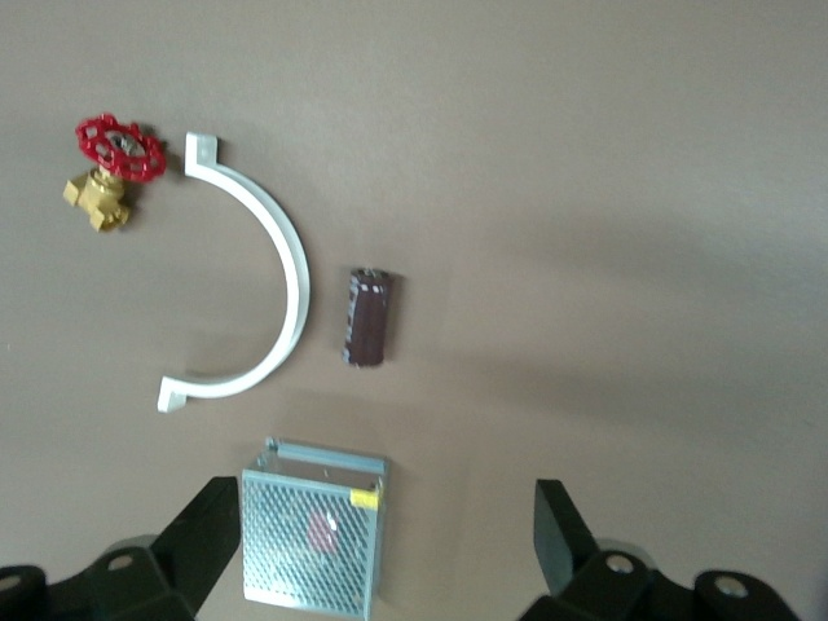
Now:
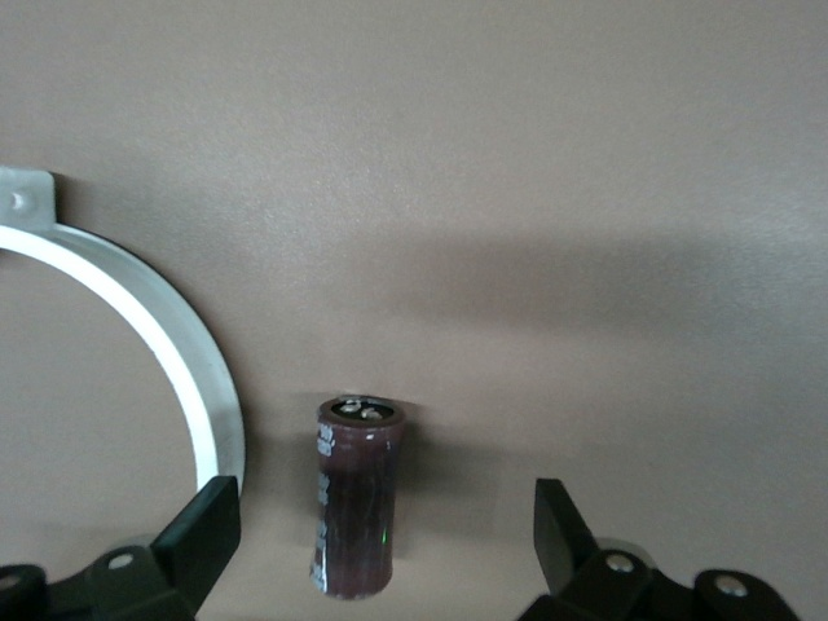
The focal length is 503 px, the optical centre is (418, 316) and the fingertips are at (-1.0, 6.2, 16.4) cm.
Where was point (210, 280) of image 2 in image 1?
[296, 200]
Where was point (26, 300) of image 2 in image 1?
[196, 205]
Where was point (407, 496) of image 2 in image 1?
[394, 325]
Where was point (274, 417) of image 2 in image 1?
[325, 277]
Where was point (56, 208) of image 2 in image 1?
[217, 155]
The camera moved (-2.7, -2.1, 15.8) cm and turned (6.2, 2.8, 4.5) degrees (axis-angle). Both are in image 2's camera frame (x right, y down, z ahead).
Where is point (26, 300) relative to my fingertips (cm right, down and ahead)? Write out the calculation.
In image 1: (196, 205)
Lens distortion: small
Corrected for the turn = (196, 205) rotated by (-6.2, -2.8, -4.5) degrees = (164, 278)
Disparity in x = 164 − 26 = 138 px
Pixels from centre = 164 − 418 = -254 px
Depth = (focal length × move right − pixels from centre × move ahead) ÷ disparity = (503 × (-2.7) − (-254) × 15.8) ÷ 138 = (-1358.1 − (-4013.2)) ÷ 138 = 2655.1 ÷ 138 = 19.2 cm
Right of the camera = (x − centre x) × depth ÷ focal length = (26 − 418) × 19.2 ÷ 503 = -15.0 cm
Down from the camera = (y − centre y) × depth ÷ focal length = (300 − 316) × 19.2 ÷ 503 = -0.6 cm
From the fingertips = (right, down, depth) − fingertips = (-15.0, -0.6, 19.2) − (-1.0, 6.2, 16.4) = (-14.0, -6.8, 2.8) cm
Between the fingers? no
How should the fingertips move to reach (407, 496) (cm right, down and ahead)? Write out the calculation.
In image 1: (394, 325)
Lens distortion: small
Corrected for the turn = (394, 325) rotated by (-6.2, -2.8, -4.5) degrees = (372, 383)
Disparity in y = 383 − 496 = -113 px
Pixels from centre = 383 − 316 = 67 px
Depth = (focal length × move down − pixels from centre × move ahead) ÷ disparity = (503 × (-2.1) − 67 × 15.8) ÷ (-113) = (-1056.3 − 1058.6) ÷ (-113) = -2114.9 ÷ (-113) = 18.7 cm
Right of the camera = (x − centre x) × depth ÷ focal length = (407 − 418) × 18.7 ÷ 503 = -0.4 cm
Down from the camera = (y − centre y) × depth ÷ focal length = (496 − 316) × 18.7 ÷ 503 = 6.7 cm
From the fingertips = (right, down, depth) − fingertips = (-0.4, 6.7, 18.7) − (-1.0, 6.2, 16.4) = (0.6, 0.5, 2.3) cm
Between the fingers? no
